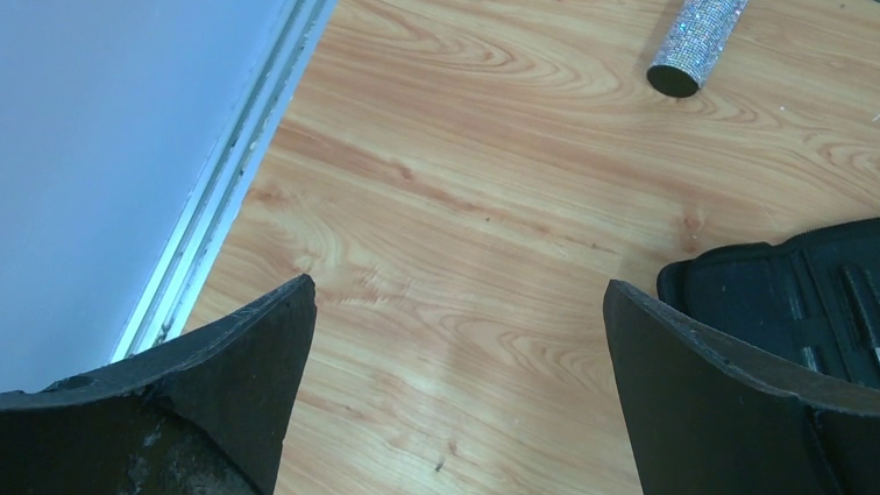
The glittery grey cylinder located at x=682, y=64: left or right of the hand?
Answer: Right, no doubt.
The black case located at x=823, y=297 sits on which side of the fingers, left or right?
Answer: Right, I think.
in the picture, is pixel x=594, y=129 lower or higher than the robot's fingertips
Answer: In the picture, pixel x=594, y=129 appears higher than the robot's fingertips.
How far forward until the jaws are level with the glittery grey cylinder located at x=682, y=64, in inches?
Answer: I'd say 8.8 inches.
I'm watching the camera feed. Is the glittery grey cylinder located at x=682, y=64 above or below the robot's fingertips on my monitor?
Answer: The glittery grey cylinder located at x=682, y=64 appears above the robot's fingertips in the photo.
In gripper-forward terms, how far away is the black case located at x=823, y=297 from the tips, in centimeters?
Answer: About 9.2 centimeters.
